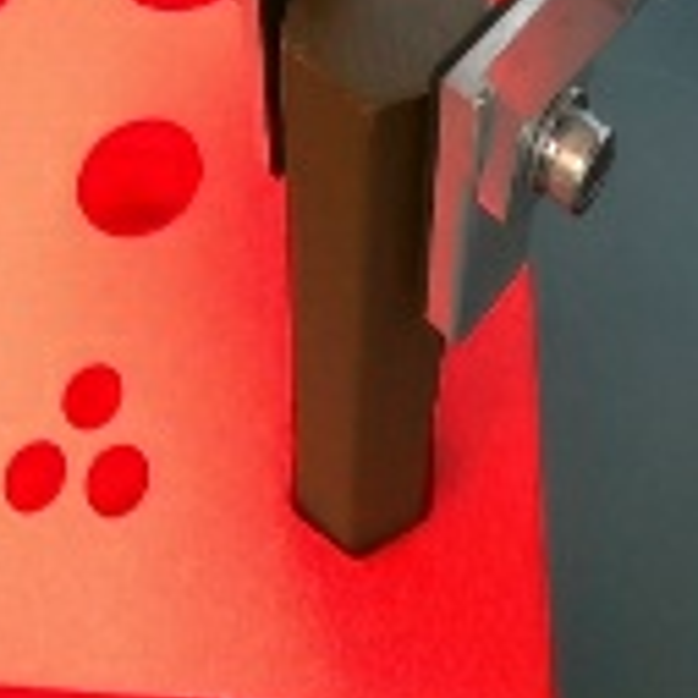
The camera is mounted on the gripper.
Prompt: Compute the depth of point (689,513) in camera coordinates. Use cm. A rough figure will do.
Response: 25 cm

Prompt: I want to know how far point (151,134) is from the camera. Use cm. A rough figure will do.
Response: 26 cm

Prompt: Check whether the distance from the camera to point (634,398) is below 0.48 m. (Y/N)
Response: Y

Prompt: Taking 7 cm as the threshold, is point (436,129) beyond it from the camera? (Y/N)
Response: Y

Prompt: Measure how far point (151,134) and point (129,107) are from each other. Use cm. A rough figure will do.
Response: 1 cm

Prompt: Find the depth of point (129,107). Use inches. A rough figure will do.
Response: 10 in

